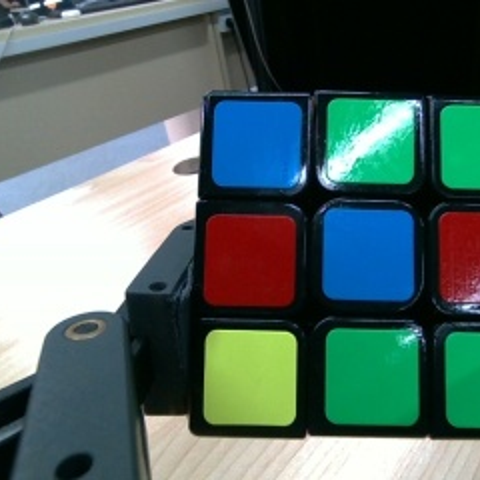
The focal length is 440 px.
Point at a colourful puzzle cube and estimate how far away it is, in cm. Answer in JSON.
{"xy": [371, 267], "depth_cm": 7.7}
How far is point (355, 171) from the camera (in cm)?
7.9
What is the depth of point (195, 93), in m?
1.822
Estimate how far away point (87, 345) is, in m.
0.067
